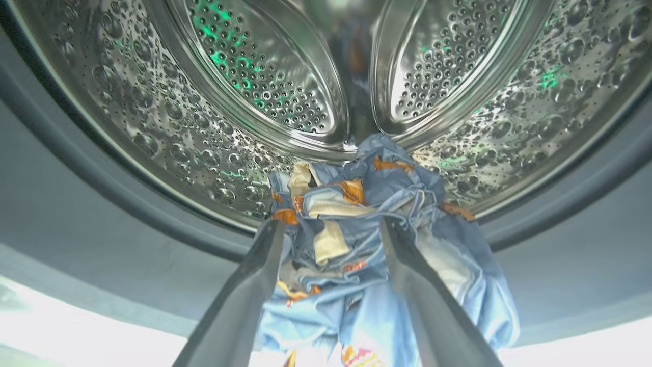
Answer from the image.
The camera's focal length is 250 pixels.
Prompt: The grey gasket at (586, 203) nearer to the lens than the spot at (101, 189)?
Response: Yes.

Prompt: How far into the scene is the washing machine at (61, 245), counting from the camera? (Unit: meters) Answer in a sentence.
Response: From the lens, the washing machine at (61, 245) is about 0.122 meters away.

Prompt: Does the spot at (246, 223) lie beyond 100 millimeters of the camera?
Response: Yes.

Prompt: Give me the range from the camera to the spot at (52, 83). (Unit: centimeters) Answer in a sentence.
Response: Along the camera's viewing axis, the spot at (52, 83) is 13.3 centimeters out.

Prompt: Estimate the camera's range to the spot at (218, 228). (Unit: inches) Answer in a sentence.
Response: Measured from the camera, the spot at (218, 228) is 8.1 inches away.

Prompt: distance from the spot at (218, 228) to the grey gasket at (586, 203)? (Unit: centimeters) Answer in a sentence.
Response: The segment joining the spot at (218, 228) and the grey gasket at (586, 203) has a length of 23.9 centimeters.

